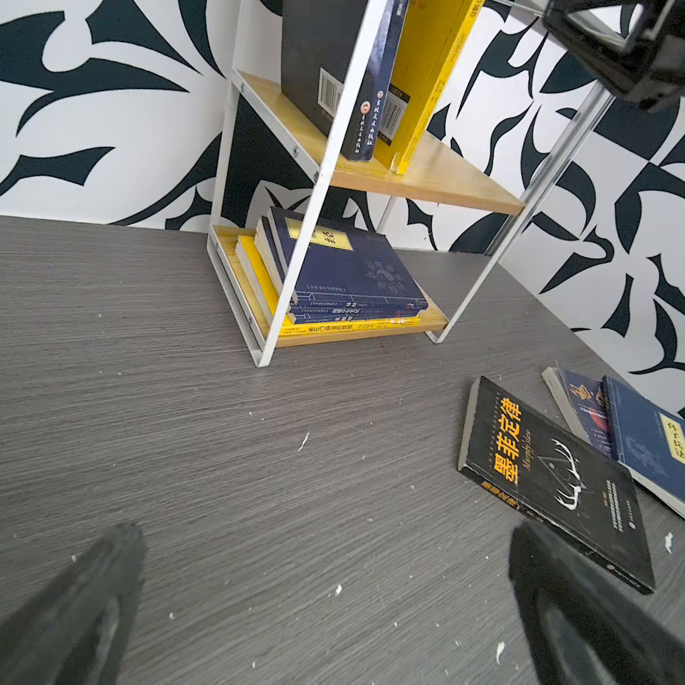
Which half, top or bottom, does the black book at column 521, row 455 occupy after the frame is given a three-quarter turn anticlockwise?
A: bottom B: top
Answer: A
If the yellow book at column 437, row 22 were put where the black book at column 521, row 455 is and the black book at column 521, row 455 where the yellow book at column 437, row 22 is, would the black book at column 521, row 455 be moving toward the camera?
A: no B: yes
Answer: B
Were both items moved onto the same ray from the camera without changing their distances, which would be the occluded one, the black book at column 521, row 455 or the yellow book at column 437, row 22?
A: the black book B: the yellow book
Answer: A
